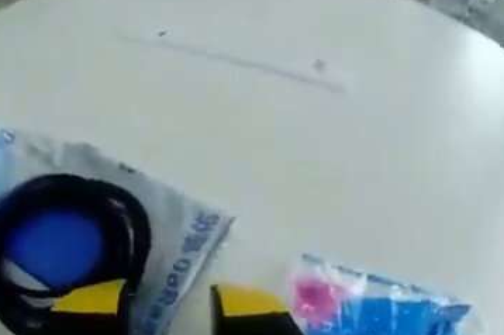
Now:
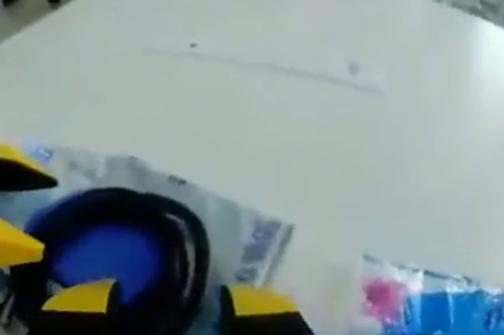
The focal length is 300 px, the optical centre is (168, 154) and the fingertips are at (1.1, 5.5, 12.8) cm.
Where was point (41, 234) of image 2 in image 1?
out of view
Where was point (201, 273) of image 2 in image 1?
[140, 261]
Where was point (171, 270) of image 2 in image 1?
[114, 258]
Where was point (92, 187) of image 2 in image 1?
[45, 173]
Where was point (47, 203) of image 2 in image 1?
[6, 185]
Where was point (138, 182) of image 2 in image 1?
[90, 169]
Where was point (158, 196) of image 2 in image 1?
[106, 184]
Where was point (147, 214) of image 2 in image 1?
[92, 201]
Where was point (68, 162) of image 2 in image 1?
[28, 147]
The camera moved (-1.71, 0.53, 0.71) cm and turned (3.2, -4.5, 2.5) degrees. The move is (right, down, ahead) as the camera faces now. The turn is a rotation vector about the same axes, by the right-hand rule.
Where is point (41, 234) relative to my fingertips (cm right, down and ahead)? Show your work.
Match in image 1: out of view, so can't triangulate
Estimated depth ≈ 16.7 cm
Right of the camera ≈ -7.8 cm
Down from the camera ≈ 4.9 cm
Offset = (right, down, depth) - fingertips = (-7.8, 4.9, 16.7) - (1.1, 5.5, 12.8) = (-8.9, -0.6, 3.9) cm
Is that point where the fingertips would close? no
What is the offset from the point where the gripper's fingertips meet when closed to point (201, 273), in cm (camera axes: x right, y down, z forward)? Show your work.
Match in image 1: (140, 261)
Lens distortion: too large to triangulate
Estimated depth ≈ 13.7 cm
Right of the camera ≈ 1.6 cm
Down from the camera ≈ 5.8 cm
Offset = (right, down, depth) - fingertips = (1.6, 5.8, 13.7) - (1.1, 5.5, 12.8) = (0.5, 0.3, 0.9) cm
Is that point where the fingertips would close? maybe
